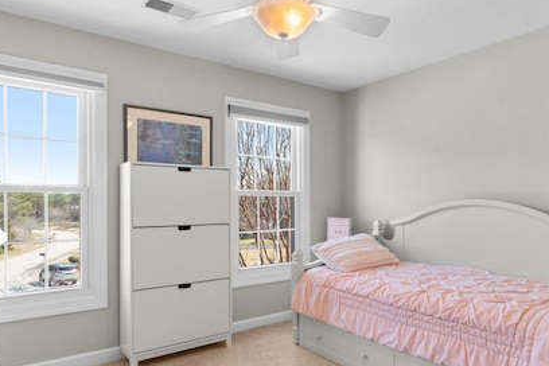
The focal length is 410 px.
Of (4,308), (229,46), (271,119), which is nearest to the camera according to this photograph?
(4,308)

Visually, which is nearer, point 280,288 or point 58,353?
point 58,353

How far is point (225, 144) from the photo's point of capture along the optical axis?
3.66m

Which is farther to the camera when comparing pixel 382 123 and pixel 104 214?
pixel 382 123

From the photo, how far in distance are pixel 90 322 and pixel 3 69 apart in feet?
5.82

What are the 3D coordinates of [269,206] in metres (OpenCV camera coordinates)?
(-0.03, 0.24, 4.02)

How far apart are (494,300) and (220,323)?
2019mm

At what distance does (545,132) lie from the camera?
2701 mm

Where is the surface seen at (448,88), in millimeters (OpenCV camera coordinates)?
(1491, -806, 3361)

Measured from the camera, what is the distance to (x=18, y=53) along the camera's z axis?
284cm

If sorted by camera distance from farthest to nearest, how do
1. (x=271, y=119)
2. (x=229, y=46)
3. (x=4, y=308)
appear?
(x=271, y=119) → (x=229, y=46) → (x=4, y=308)

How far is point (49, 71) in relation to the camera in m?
2.91

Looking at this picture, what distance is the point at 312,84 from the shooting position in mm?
4171

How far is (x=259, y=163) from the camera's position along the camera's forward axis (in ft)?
13.1

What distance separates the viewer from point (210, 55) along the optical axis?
3.50 m

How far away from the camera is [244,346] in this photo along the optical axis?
3232mm

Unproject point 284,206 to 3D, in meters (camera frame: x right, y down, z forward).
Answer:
(0.12, 0.24, 4.11)

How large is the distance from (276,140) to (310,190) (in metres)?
0.61

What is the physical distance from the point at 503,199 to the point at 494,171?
0.24m

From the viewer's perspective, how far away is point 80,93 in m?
3.11

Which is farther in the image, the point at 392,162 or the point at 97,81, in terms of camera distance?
the point at 392,162

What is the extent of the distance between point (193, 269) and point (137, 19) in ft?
5.85

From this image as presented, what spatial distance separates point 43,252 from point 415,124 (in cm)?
314
